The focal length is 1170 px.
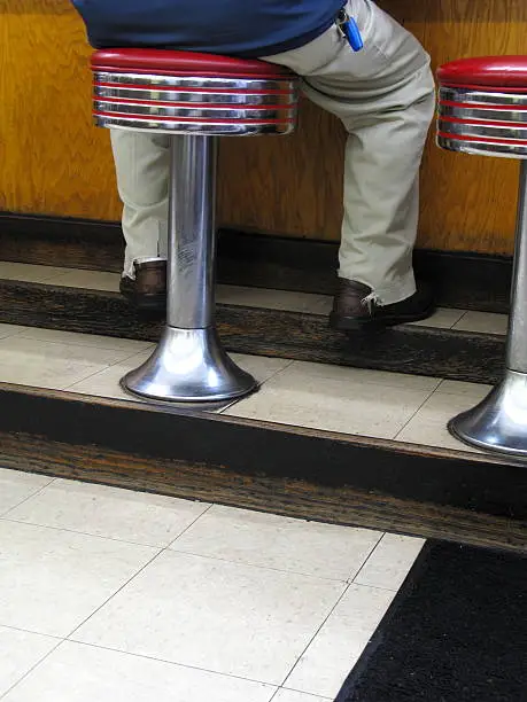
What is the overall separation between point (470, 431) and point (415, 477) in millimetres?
173

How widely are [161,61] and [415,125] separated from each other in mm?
659

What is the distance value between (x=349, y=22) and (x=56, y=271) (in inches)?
54.8

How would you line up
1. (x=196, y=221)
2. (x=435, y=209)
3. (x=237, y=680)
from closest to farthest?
(x=237, y=680), (x=196, y=221), (x=435, y=209)

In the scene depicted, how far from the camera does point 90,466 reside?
2.62 meters

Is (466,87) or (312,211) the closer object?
(466,87)

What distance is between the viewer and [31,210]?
3502 millimetres

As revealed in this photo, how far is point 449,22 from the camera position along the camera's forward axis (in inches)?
114

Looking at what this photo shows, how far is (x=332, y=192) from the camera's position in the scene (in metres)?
3.14

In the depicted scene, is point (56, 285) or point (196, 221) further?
point (56, 285)

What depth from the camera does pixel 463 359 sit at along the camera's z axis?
2.79 m

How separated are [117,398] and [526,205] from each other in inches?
38.5

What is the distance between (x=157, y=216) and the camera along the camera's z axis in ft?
9.60

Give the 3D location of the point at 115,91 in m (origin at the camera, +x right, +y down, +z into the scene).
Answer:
(-0.30, -0.52, 2.35)

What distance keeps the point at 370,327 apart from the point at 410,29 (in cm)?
77

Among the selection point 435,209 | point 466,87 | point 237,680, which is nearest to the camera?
point 237,680

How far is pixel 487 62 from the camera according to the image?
2158 mm

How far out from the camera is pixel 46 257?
11.4 ft

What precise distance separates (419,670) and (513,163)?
149cm

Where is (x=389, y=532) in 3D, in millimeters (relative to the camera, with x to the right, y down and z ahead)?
(256, 368, 2375)

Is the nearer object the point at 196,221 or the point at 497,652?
the point at 497,652

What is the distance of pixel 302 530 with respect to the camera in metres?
2.38

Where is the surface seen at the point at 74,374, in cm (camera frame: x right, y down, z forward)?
(-45, 6, 281)
